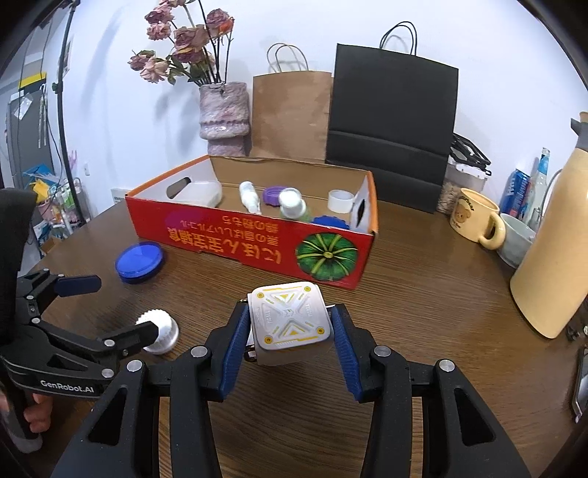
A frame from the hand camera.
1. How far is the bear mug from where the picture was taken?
About 31.1 centimetres.
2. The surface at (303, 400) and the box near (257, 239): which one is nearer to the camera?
The surface at (303, 400).
